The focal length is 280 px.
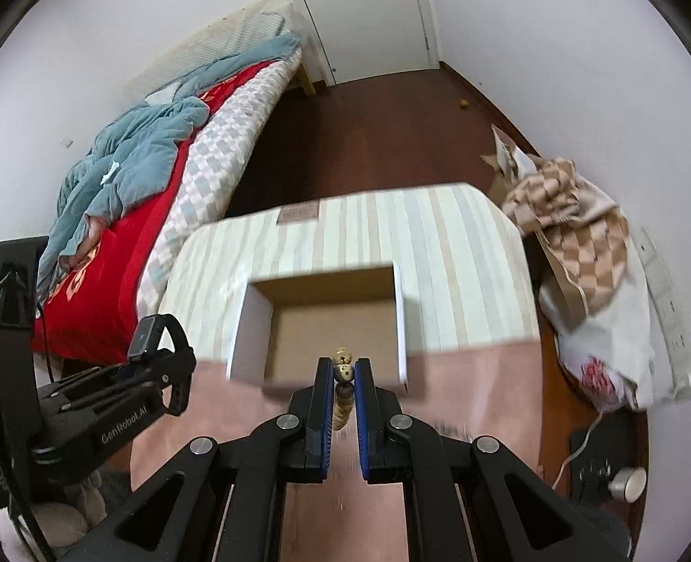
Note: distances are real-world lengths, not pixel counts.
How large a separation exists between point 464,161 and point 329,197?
626 millimetres

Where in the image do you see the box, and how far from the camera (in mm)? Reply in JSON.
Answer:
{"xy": [332, 326], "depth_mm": 345}

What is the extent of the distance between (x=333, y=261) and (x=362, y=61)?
2.186 m

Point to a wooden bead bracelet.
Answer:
(342,385)

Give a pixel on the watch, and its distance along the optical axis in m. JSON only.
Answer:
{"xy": [146, 335], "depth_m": 0.153}

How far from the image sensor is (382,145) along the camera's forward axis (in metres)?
1.281

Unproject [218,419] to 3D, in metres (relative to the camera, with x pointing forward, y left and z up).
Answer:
(0.316, 0.170, -0.183)

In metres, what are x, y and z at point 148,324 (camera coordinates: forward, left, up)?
(0.160, 0.138, -0.029)

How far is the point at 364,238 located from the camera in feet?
1.329

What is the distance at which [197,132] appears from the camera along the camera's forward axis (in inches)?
30.46

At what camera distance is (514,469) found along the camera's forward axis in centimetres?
4.8

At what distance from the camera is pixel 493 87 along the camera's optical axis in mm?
1085

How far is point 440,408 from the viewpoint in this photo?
10.42 inches

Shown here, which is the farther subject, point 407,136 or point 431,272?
point 407,136

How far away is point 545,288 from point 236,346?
0.750m

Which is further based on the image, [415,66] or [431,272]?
[415,66]

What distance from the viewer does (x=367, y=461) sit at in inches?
2.48

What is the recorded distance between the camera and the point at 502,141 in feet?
2.405

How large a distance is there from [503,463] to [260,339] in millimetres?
326

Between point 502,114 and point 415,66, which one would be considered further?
point 415,66
